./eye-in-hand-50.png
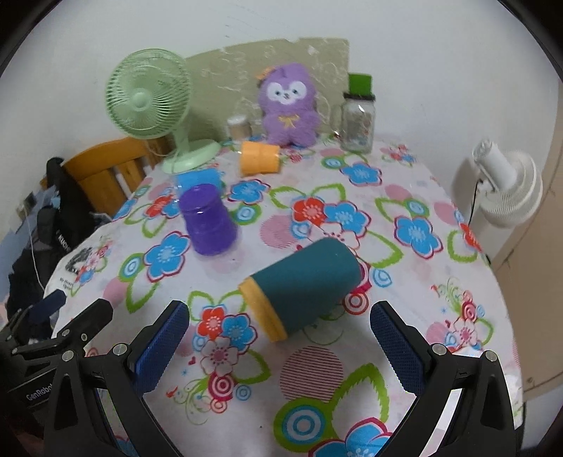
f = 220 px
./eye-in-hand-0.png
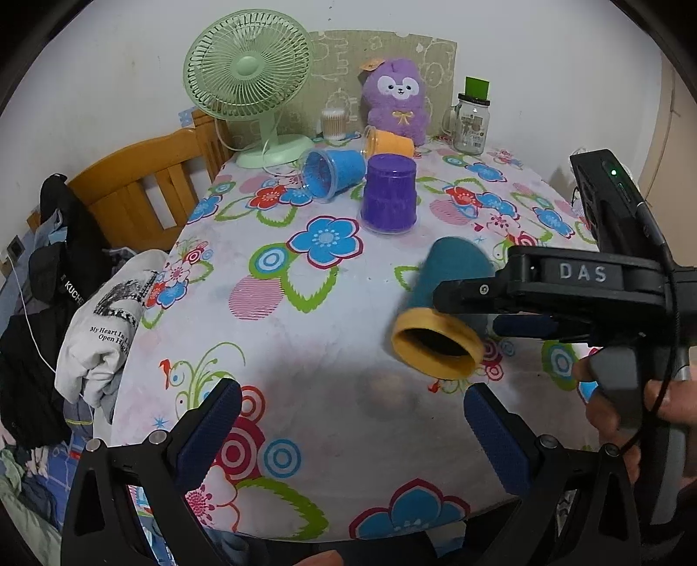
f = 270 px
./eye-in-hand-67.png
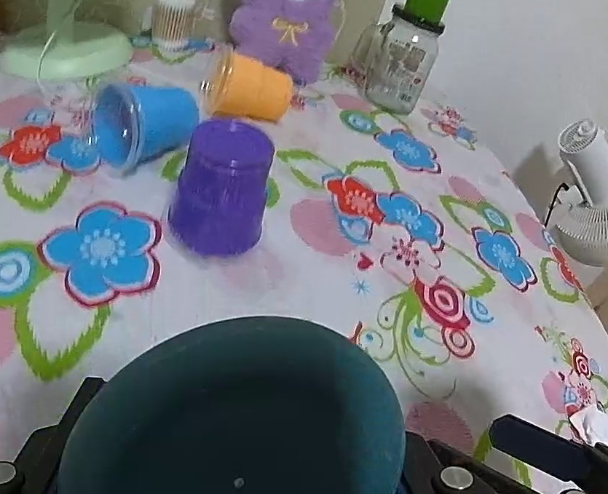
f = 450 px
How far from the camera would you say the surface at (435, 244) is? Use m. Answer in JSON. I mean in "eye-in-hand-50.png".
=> {"estimate_m": 0.254}
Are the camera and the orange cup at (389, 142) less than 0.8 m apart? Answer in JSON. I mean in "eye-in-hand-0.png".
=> {"estimate": true}
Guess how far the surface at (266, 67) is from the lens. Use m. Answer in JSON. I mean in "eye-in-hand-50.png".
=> {"estimate_m": 0.429}
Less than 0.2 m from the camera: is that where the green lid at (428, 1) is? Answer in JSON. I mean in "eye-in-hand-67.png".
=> {"estimate": false}
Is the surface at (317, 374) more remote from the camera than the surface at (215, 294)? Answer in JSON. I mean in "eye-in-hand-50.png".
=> {"estimate": false}
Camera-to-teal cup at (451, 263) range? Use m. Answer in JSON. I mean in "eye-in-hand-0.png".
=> {"estimate_m": 0.188}
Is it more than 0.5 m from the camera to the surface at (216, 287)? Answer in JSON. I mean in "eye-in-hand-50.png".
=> {"estimate": false}
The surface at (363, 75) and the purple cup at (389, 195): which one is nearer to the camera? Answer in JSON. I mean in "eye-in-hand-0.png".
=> {"estimate": "purple cup at (389, 195)"}
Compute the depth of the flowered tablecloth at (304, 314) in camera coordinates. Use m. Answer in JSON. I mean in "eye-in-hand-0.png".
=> {"estimate_m": 0.237}
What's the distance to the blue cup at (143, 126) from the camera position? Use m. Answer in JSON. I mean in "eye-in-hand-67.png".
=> {"estimate_m": 0.311}
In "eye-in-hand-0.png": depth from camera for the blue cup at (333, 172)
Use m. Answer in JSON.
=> {"estimate_m": 0.311}
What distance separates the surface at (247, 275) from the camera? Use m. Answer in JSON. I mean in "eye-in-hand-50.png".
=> {"estimate_m": 0.258}
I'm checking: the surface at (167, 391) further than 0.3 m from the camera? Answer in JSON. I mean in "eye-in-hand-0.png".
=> {"estimate": false}
